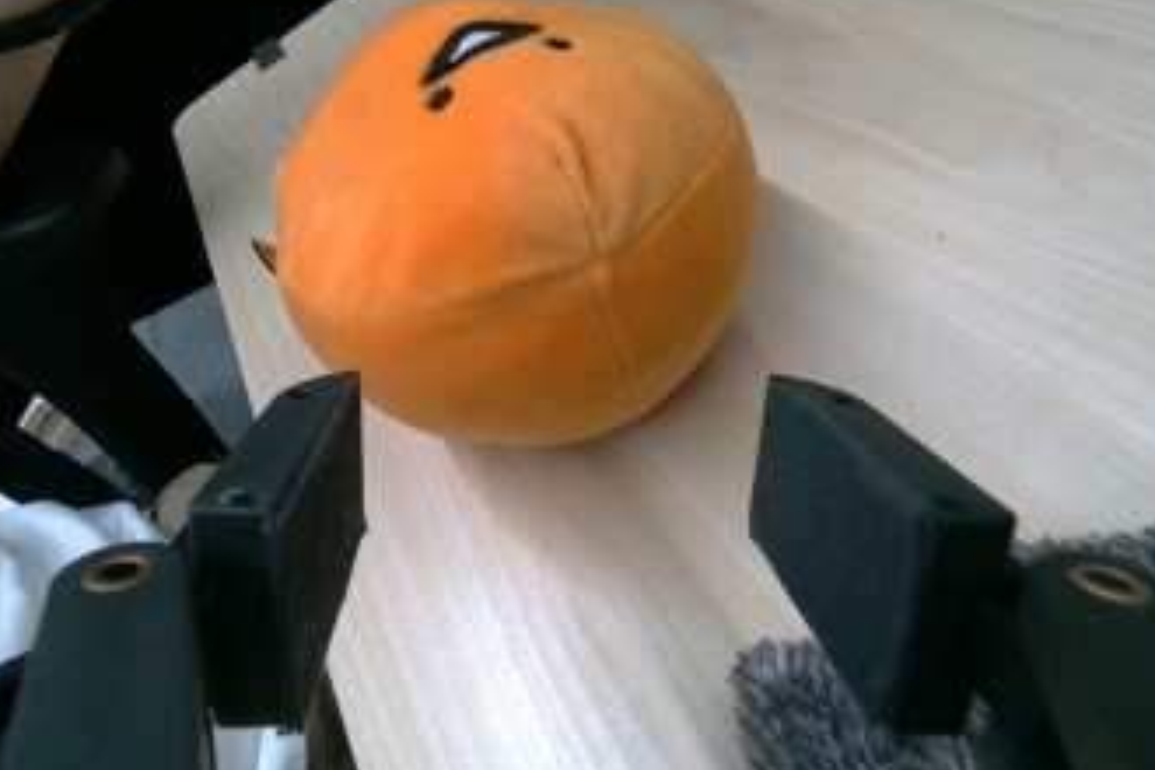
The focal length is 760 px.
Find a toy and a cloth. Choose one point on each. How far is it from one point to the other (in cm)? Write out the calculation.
Toy: pixel (516, 215), depth ≈ 14.4 cm
Cloth: pixel (813, 722), depth ≈ 13.0 cm
Offset across the image ≈ 10.3 cm
Depth offset = 14.4 − 13.0 = 1.4 cm
Total distance = √(offset across the image² + depth offset²) = √(10.3² + 1.4²) = 10.4 cm
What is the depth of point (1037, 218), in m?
0.196
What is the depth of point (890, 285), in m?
0.204
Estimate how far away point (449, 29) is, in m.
0.165
